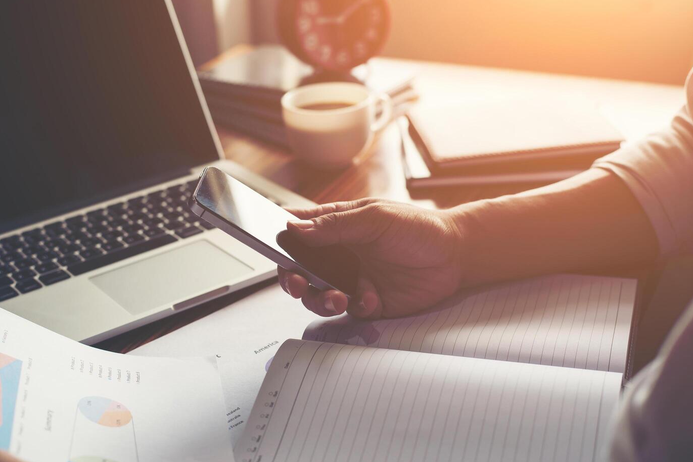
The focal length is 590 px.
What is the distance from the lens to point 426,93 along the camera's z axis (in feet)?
3.52

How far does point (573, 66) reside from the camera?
1434 millimetres

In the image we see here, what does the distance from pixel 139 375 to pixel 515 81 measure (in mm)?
881

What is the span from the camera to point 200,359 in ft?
1.65

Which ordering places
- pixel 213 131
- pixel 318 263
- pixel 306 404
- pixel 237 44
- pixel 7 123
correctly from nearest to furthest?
1. pixel 306 404
2. pixel 318 263
3. pixel 7 123
4. pixel 213 131
5. pixel 237 44

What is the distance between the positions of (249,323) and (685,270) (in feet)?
2.61

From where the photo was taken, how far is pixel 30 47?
674mm

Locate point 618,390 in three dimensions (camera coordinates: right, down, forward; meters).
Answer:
(0.19, 0.11, 0.41)

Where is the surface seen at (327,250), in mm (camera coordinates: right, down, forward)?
(-18, 19, 565)

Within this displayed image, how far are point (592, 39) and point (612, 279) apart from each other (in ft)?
3.26

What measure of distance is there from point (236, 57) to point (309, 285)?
68cm

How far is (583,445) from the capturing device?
38 centimetres

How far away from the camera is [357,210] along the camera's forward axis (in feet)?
1.81

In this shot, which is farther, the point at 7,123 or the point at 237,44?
the point at 237,44

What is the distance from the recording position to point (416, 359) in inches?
18.2

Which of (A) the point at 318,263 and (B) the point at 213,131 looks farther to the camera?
(B) the point at 213,131

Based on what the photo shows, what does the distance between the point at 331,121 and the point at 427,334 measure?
371 mm

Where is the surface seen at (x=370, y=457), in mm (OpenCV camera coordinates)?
(16, 153, 399)

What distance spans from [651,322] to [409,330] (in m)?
0.53

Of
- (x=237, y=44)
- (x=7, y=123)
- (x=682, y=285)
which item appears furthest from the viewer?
(x=237, y=44)

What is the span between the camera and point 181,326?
0.56 m

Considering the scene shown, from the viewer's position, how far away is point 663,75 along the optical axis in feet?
4.42

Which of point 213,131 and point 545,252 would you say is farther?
point 213,131
